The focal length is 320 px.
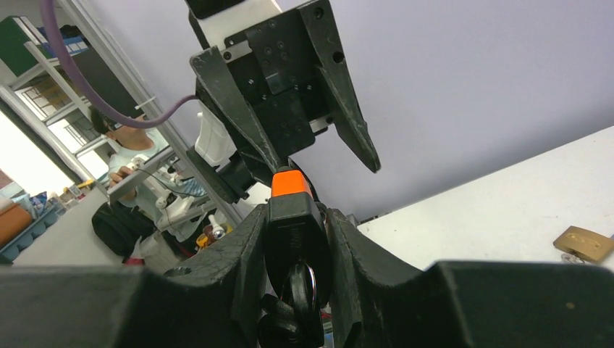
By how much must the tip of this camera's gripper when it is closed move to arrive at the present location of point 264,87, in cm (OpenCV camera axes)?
(-2.7, -8.3, 8.6)

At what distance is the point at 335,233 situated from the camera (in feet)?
0.353

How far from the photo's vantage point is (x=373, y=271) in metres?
0.071

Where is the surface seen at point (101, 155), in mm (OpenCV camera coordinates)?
(-1710, -151, 2616)

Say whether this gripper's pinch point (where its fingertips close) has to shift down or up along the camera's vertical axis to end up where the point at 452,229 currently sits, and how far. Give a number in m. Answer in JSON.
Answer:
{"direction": "down", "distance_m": 0.106}

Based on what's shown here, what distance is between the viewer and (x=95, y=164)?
261.4 cm

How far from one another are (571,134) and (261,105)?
34.32 inches

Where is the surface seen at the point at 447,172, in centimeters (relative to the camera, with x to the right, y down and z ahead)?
(37.6, -0.2, 82.3)

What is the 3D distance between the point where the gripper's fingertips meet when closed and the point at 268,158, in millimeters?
58

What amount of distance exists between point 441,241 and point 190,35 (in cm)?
69.5

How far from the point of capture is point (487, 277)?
0.108 ft

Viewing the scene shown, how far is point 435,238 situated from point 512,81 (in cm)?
39.8

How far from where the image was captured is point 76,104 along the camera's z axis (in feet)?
7.587

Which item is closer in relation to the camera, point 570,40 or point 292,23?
point 292,23

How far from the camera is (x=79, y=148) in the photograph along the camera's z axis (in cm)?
250.9

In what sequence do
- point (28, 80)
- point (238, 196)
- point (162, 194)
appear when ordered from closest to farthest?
1. point (238, 196)
2. point (162, 194)
3. point (28, 80)

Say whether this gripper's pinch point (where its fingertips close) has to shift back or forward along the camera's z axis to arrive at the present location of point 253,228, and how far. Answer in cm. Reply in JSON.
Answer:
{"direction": "back", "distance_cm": 4.0}

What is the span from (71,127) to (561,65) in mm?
3008

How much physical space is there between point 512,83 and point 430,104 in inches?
7.30

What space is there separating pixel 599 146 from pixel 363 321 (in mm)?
895

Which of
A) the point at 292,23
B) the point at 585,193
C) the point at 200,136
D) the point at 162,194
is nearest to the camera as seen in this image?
the point at 292,23

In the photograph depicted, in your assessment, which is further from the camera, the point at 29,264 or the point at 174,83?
the point at 29,264

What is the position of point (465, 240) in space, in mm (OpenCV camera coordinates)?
(339, 140, 657)

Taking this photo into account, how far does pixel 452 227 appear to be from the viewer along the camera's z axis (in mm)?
702

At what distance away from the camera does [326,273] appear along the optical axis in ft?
0.411

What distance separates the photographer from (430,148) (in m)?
0.791

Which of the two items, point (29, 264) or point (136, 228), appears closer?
point (29, 264)
